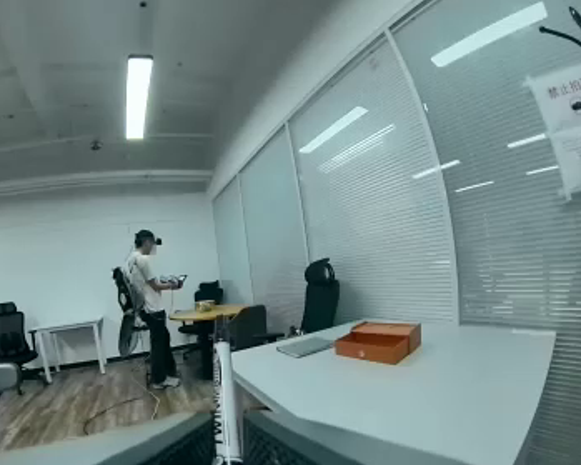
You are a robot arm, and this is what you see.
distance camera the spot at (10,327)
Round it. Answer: Maybe 1.8 m.
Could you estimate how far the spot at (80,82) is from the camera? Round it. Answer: It's 2.3 m away.
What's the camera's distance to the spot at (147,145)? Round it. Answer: Around 3.7 m.
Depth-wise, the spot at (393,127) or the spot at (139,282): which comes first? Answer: The spot at (393,127) sits closer.
